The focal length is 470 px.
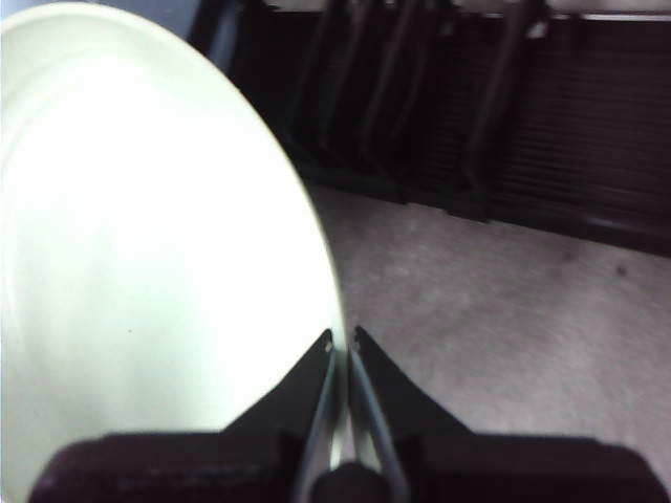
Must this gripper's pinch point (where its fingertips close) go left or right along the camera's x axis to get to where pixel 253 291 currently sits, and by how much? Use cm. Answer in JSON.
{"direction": "left", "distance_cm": 2.8}

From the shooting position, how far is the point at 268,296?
144mm

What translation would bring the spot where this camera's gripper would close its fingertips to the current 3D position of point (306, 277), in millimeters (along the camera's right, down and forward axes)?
(-10, -18, 1)

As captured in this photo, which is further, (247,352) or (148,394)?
(148,394)

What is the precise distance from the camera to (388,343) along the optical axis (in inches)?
11.11

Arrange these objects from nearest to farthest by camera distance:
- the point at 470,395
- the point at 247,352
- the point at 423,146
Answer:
1. the point at 247,352
2. the point at 470,395
3. the point at 423,146

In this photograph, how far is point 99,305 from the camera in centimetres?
17.9

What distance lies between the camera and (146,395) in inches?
6.91

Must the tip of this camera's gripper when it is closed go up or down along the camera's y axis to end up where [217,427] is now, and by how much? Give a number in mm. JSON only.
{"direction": "down", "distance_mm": 34}

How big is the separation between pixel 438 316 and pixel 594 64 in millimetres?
159

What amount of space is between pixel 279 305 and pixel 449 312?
150mm

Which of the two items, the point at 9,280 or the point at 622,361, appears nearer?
the point at 9,280

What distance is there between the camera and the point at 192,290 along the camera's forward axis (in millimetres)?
162

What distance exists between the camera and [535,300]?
0.249 m

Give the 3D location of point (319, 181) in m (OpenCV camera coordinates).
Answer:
(-0.017, -0.046, 0.316)

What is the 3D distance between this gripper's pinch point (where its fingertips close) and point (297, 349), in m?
0.016

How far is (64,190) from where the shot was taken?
0.172m

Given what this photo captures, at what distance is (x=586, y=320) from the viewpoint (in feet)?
0.777

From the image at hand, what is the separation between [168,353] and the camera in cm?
17.1

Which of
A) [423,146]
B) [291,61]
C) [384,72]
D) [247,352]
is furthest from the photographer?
[291,61]

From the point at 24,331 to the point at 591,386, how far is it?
25.2cm

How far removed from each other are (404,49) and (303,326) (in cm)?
15.3

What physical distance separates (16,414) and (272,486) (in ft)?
0.570

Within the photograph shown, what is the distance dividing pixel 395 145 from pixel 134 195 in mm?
150

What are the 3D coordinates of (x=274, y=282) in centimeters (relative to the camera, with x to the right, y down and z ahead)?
(-2.1, 1.0, 14.2)

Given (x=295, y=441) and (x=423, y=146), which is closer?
(x=295, y=441)

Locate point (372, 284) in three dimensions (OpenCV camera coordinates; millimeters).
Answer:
(18, 22, 294)
